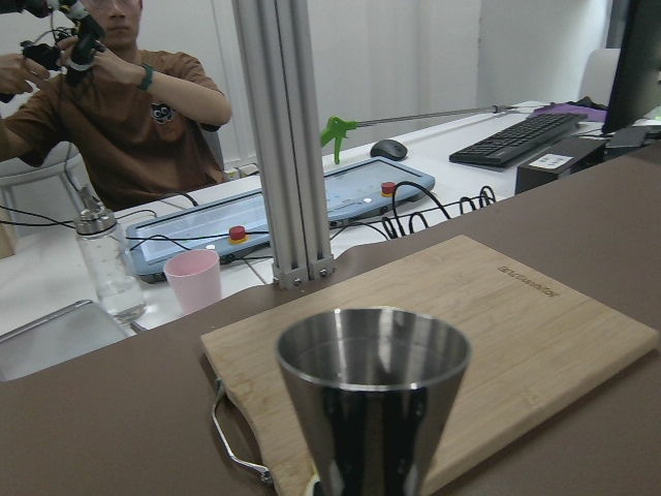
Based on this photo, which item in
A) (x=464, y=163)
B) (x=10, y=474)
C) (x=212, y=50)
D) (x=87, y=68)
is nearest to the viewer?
(x=10, y=474)

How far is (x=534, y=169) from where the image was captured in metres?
0.90

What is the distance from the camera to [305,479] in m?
0.31

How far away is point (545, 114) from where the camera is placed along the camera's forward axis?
1391mm

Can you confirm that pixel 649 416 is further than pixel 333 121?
No

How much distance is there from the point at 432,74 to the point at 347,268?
6.954 feet

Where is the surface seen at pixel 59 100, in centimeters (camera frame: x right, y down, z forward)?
(-71.8, -39.6, 126.6)

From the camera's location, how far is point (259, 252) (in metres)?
0.85

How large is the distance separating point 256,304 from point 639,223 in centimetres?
48.3

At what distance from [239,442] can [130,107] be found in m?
1.20

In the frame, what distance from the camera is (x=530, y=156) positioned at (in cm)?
113.2

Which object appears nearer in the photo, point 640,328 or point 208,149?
point 640,328

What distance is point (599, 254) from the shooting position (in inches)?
21.54

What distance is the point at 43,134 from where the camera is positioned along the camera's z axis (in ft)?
4.13

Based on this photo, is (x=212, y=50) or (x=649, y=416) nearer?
(x=649, y=416)

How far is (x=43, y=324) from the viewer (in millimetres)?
658

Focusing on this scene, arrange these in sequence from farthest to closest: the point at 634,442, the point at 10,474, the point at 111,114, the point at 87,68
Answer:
the point at 111,114, the point at 87,68, the point at 10,474, the point at 634,442

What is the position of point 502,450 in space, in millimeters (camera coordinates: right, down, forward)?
(120, 139, 335)

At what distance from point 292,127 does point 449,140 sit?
95.7 centimetres

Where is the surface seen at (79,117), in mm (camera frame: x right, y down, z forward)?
(-676, -358, 1285)

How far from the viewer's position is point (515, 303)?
0.45 metres

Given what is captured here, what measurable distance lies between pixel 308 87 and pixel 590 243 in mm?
379

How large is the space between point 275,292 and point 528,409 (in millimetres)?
283
